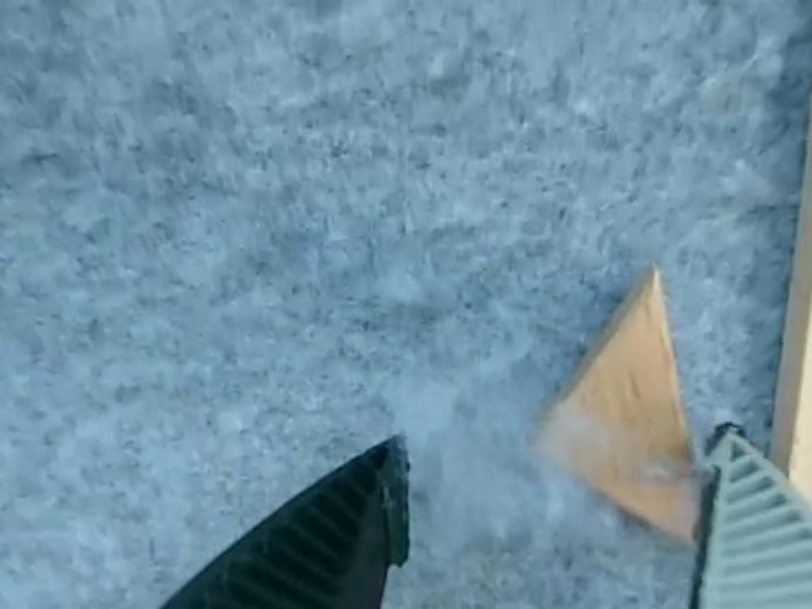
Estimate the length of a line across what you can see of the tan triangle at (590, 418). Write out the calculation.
Actual span ≈ 2.2 cm
Opposite edges: (541, 428), (681, 402)
Span in the image = √((681 − 541)² + (428 − 402)²) = 142 px
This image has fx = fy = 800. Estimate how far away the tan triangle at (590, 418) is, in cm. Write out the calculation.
Distance from the camera = focal length × actual span / span in the image = 800 × 2.2 / 142 = 12.4 cm
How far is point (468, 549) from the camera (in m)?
0.138
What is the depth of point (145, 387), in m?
0.131
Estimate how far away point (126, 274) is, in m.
0.126
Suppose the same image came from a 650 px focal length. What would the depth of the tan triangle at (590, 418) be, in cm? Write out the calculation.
Distance from the camera = focal length × actual span / span in the image = 650 × 2.2 / 142 = 10.1 cm
